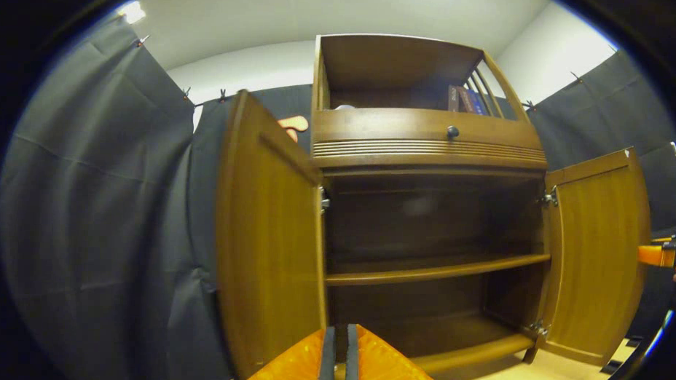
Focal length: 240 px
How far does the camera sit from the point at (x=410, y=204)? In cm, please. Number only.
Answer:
77.1
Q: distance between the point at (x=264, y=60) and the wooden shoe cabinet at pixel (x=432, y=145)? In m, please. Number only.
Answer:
1.433
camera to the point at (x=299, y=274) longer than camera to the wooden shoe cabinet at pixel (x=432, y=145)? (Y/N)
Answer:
N
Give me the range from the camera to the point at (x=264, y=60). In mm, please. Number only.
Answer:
1307
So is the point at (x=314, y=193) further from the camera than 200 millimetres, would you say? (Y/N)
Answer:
Y
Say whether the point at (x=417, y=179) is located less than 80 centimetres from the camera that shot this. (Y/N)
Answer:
Y
